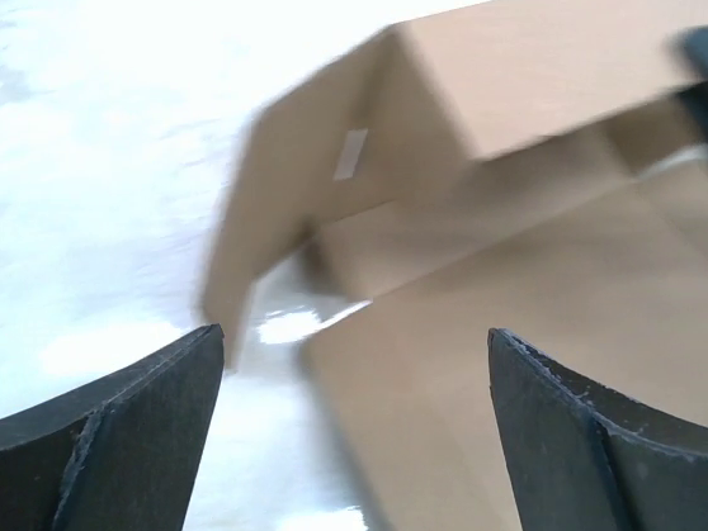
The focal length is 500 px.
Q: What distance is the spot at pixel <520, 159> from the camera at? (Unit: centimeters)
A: 37.9 cm
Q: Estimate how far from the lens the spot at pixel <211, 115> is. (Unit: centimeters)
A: 33.9 cm
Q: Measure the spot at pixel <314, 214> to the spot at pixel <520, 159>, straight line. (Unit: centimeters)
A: 18.0 cm
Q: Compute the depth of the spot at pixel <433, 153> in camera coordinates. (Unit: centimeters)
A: 19.1 cm
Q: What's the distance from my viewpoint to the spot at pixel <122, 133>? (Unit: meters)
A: 0.324 m
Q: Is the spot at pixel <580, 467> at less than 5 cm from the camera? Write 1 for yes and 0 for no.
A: 0
